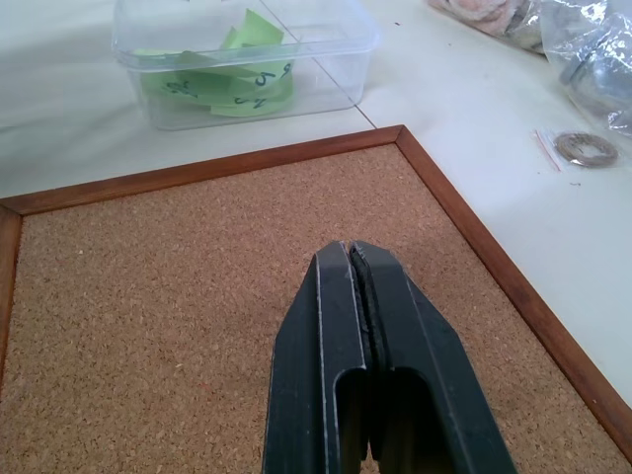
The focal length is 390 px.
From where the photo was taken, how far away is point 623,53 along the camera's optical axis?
33.1cm

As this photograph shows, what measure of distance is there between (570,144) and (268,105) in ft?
0.861

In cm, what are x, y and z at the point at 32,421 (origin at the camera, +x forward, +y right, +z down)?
(17.0, -12.4, 8.2)

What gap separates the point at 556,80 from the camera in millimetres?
397

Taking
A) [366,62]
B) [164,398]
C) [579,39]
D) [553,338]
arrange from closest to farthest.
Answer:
[164,398] < [553,338] < [366,62] < [579,39]

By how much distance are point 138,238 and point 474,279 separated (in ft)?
0.676

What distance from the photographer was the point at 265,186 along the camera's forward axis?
274 millimetres

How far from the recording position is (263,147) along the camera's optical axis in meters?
0.305

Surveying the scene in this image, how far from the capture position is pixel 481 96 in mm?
372

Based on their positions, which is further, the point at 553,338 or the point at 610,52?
the point at 610,52

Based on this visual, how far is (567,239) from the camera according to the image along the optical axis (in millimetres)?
261

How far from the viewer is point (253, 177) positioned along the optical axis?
0.279 metres

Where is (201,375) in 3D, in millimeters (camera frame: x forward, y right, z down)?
(188, -53, 68)

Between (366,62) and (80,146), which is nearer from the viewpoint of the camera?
(80,146)

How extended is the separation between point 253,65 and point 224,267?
0.569ft

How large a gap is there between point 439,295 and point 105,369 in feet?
0.596

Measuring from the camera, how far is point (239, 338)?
20.1cm

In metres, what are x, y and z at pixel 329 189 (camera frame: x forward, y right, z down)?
(0.275, 0.013, -0.033)

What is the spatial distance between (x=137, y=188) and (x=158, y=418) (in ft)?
0.498

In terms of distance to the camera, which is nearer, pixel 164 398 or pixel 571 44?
pixel 164 398

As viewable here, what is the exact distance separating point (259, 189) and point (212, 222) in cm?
4.2

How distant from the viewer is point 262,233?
0.809 feet

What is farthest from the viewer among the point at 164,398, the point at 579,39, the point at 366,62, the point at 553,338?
the point at 579,39
